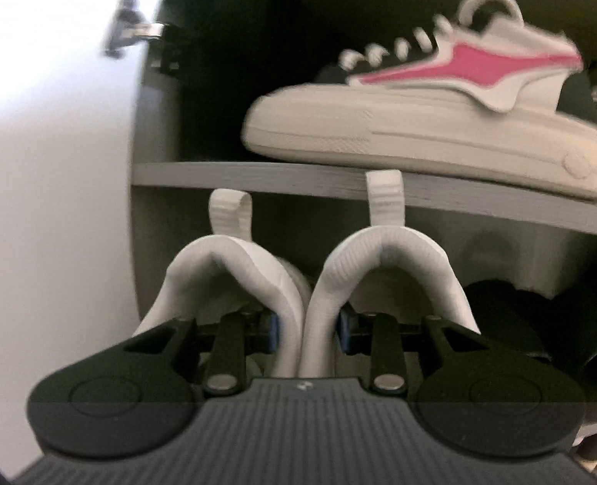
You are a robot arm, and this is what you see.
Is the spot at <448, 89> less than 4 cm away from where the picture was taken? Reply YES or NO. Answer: NO.
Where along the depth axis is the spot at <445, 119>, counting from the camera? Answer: 10.7 cm.
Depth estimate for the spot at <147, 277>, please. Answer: 18.2 cm.
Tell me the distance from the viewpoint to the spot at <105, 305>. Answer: 15.0 cm.
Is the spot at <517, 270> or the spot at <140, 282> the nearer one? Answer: The spot at <140, 282>.
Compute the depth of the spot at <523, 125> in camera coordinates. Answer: 9.1 cm.
